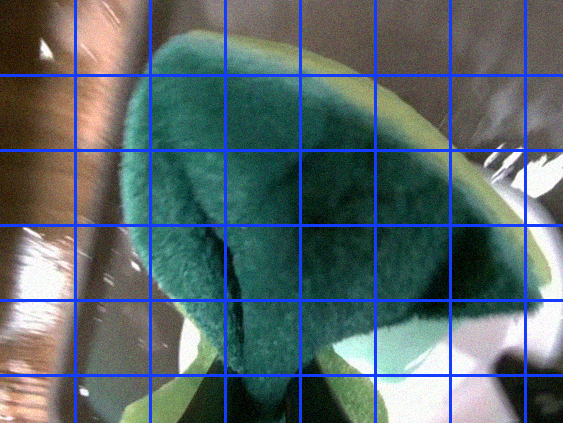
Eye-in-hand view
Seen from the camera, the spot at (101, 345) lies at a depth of 20 centimetres.
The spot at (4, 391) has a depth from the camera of 20 centimetres.
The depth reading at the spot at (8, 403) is 21 centimetres.
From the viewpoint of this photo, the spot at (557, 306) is 24 centimetres away.
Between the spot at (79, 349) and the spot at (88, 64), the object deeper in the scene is the spot at (79, 349).
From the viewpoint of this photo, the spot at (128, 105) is 17 centimetres away.
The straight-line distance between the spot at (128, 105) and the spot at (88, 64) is 2 centimetres.
